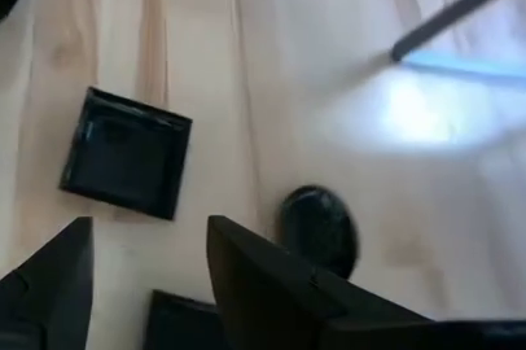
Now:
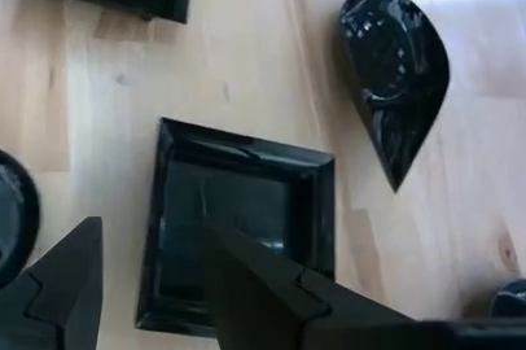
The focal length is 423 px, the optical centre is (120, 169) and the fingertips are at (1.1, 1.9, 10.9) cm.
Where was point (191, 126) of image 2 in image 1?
[176, 296]
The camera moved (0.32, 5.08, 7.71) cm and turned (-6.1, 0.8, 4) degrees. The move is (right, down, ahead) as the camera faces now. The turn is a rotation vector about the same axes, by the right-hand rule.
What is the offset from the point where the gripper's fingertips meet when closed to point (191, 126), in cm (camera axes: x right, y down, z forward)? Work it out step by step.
Match in image 1: (176, 296)
Lens distortion: small
Corrected for the turn = (176, 296) rotated by (6.1, -0.8, -4) degrees = (176, 244)
Shift in y = 244 − 126 = 118 px
Pixels from centre = 244 − 169 = 75 px
Depth = (focal length × move down − pixels from centre × move ahead) ÷ shift = (423 × 5.08 − 75 × 7.71) ÷ 118 = (2148.84 − 578.25) ÷ 118 = 1570.59 ÷ 118 = 13.3 cm
Right of the camera = (x − centre x) × depth ÷ focal length = (191 − 120) × 13.3 ÷ 423 = 2.2 cm
Down from the camera = (y − centre y) × depth ÷ focal length = (126 − 169) × 13.3 ÷ 423 = -1.4 cm
From the fingertips = (right, down, depth) − fingertips = (2.2, -1.4, 13.3) − (1.1, 1.9, 10.9) = (1.1, -3.3, 2.4) cm
Between the fingers? no
